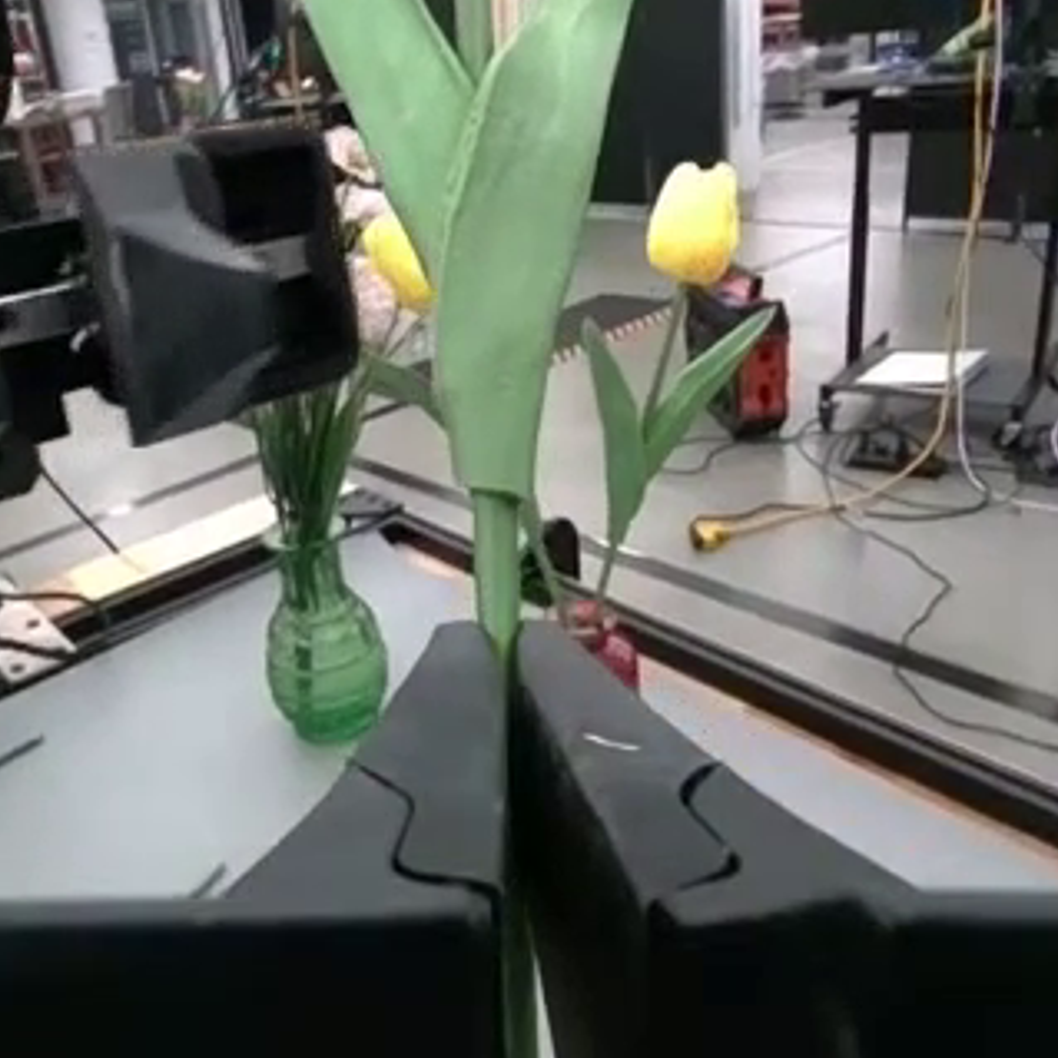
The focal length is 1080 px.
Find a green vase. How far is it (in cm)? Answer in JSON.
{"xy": [323, 631], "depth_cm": 63.7}
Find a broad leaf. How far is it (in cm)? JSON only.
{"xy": [529, 154], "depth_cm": 11.7}
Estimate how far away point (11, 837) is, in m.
0.611
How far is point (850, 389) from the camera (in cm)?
325.9
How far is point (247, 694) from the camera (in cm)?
72.1
